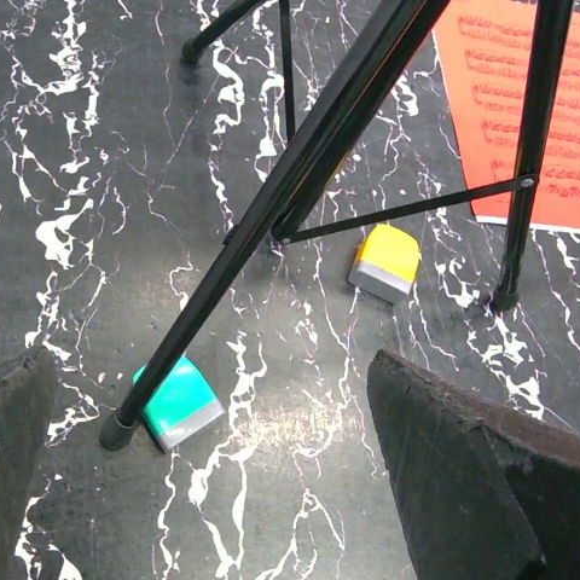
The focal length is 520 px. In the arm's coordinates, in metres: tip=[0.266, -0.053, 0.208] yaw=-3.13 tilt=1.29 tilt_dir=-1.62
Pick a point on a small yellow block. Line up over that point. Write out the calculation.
Small yellow block: at (387, 262)
Spot straight below the gripper: (153, 445)
Offset right in the image ≈ 0.164 m
Offset up in the image ≈ 0.133 m
Image right, in the arm's axes = (cos(yaw), sin(yaw)) = (cos(-3.13), sin(-3.13)) = (-1.000, -0.012)
Image up, in the arm's axes = (-sin(yaw), cos(yaw)) = (0.012, -1.000)
Move = offset right · image right + offset up · image up = 0.164 · (-1.000, -0.012) + 0.133 · (0.012, -1.000) = (-0.162, -0.135) m
Target = tip + move = (0.266, -0.053) + (-0.162, -0.135) = (0.104, -0.188) m
Length of the move = √((-0.162)² + (-0.135)²) = 0.211 m
Lined up to begin with (within 0.02 m)? 0.211 ≥ 0.02, so no
